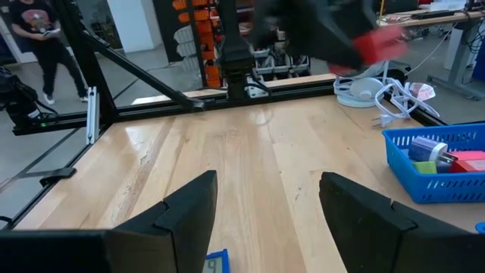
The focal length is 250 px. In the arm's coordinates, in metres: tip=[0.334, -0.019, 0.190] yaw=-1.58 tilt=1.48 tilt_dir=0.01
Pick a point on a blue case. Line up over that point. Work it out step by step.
Blue case: at (442, 188)
Spot straight below the gripper: below the picture
Error right in the picture ~ 0.214 m
Error up in the picture ~ 0.150 m
Picture right, in the arm's axes = (cos(yaw), sin(yaw)) = (cos(-1.58), sin(-1.58)) = (-0.009, -1.000)
Picture up, in the arm's axes = (-sin(yaw), cos(yaw)) = (1.000, -0.009)
Move = error right * picture right + error up * picture up = 0.214 * (-0.009, -1.000) + 0.150 * (1.000, -0.009) = (0.148, -0.215) m
New position = tip + move = (0.334, -0.019) + (0.148, -0.215) = (0.482, -0.234) m
Distance to move = sqrt(0.148**2 + (-0.215)**2) = 0.261 m
Already lined up (within 0.02 m)? 0.261 >= 0.02, so no
